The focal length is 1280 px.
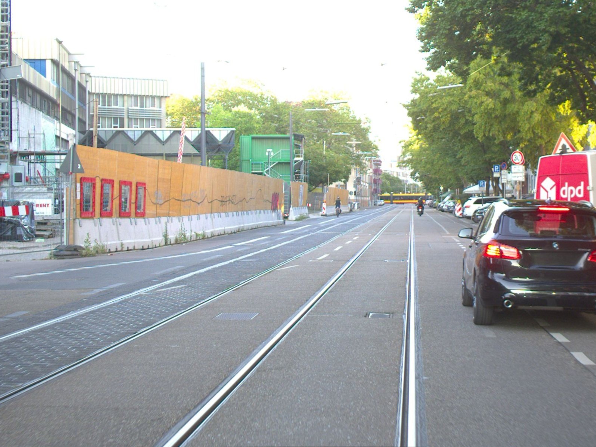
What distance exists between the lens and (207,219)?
51.7 meters

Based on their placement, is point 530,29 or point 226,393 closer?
point 226,393

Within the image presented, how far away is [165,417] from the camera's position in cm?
893

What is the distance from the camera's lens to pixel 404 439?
8136mm

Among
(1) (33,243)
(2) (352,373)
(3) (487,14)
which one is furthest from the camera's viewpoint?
(1) (33,243)

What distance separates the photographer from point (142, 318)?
53.3 ft

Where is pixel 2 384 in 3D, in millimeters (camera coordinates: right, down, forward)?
(-2439, 1324, 10577)

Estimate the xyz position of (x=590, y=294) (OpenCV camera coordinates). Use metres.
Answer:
(3.42, 0.82, 14.87)

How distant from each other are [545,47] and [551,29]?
2.93 meters

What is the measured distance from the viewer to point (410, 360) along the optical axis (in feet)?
39.5

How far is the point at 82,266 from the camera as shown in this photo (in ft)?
96.4

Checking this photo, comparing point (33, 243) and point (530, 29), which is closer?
point (530, 29)

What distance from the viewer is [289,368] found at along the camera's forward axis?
37.4ft

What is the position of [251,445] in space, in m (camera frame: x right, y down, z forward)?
(-0.29, 1.38, 7.98)

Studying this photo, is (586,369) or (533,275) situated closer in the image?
(586,369)

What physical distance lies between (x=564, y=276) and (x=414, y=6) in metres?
17.7

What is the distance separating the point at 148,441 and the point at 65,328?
7.36 metres

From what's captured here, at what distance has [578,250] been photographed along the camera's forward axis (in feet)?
48.8

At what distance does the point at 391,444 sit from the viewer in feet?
26.0

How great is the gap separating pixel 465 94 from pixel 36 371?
58503 mm

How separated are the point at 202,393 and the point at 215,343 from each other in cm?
353

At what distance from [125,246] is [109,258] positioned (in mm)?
5518

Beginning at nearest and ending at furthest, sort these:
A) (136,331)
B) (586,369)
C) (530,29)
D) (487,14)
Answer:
(586,369), (136,331), (530,29), (487,14)
